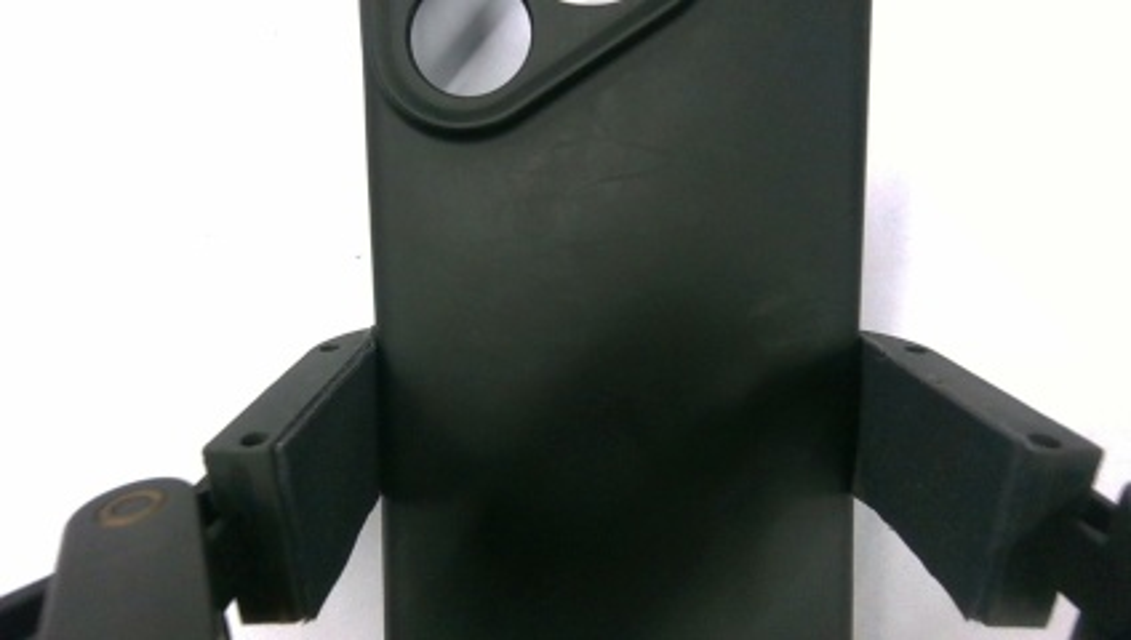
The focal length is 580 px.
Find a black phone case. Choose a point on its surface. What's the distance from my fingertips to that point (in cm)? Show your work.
Where the fingertips would meet: at (618, 353), depth ~ 11.2 cm
Black phone case: at (617, 206), depth ~ 7.7 cm
Ahead = object depth - fingertip depth = 7.7 - 11.2 = -3.5 cm
Right of the fingertips ~ -0.3 cm
Down from the fingertips ~ -2.2 cm
Straight-line distance = sqrt(ahead**2 + right**2 + down**2) = sqrt((-3.5)**2 + (-0.3)**2 + (-2.2)**2) = 4.1 cm
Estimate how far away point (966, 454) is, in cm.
6.6
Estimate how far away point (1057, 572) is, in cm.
6.0
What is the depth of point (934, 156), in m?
0.102
